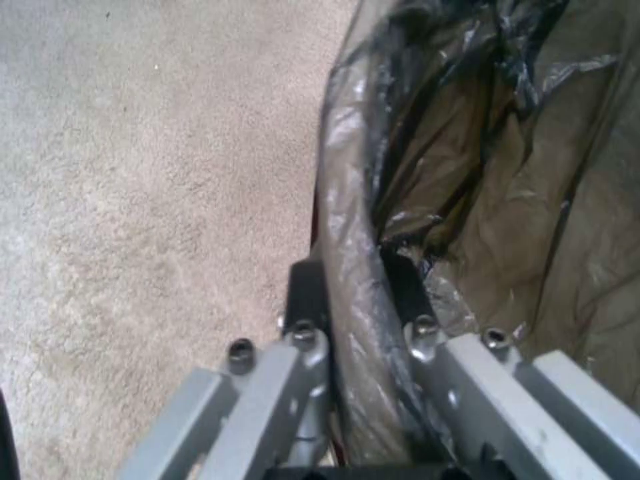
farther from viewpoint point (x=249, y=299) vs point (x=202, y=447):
Point (x=249, y=299).
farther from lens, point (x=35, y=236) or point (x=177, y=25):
Point (x=177, y=25).
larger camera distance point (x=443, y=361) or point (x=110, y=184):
Point (x=110, y=184).
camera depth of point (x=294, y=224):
35.9 centimeters.
